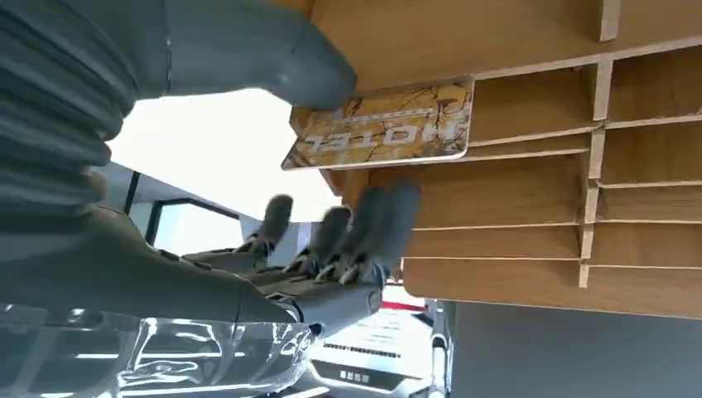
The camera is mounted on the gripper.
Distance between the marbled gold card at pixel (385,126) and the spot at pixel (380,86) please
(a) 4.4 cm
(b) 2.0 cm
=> b
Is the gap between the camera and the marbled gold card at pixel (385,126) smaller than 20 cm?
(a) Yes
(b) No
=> a
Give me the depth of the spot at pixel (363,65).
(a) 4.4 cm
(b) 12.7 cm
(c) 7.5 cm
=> b
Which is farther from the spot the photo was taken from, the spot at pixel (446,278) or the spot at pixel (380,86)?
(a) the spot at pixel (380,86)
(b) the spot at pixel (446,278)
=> b
